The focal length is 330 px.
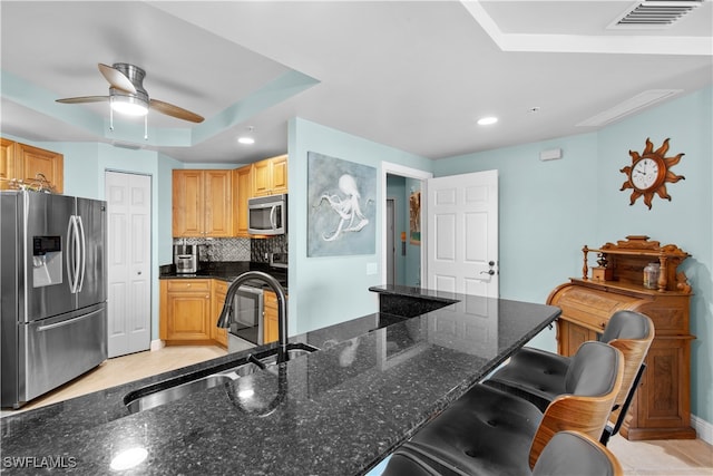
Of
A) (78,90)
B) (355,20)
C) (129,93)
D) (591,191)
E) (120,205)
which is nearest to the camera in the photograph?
(355,20)

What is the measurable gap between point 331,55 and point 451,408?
1.72 metres

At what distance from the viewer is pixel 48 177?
3322 mm

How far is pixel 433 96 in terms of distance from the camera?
229cm

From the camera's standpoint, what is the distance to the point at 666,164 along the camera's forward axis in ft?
7.90

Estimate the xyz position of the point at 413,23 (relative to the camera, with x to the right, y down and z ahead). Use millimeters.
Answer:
(255, -949, 1481)

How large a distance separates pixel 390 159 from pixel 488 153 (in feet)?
3.79

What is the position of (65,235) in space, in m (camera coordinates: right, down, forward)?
(-2.56, -0.02, 2.93)

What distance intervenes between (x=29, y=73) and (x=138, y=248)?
1948mm

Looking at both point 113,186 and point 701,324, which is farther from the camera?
point 113,186

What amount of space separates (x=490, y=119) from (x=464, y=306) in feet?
6.07

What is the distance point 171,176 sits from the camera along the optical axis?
4.18 meters

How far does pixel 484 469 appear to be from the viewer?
90 centimetres

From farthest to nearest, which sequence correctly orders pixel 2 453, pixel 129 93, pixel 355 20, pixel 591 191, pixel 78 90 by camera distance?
1. pixel 591 191
2. pixel 78 90
3. pixel 129 93
4. pixel 355 20
5. pixel 2 453

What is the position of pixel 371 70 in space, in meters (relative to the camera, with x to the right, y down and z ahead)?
(0.09, -0.96, 1.91)

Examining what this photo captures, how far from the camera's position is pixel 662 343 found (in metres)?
2.17

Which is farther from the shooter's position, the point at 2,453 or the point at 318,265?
the point at 318,265

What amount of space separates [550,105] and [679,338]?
178 cm

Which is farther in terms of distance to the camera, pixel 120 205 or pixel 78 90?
pixel 120 205

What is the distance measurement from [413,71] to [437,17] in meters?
0.49

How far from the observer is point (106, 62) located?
216 cm

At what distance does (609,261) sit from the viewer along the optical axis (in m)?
2.73

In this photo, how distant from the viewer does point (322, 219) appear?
2826mm
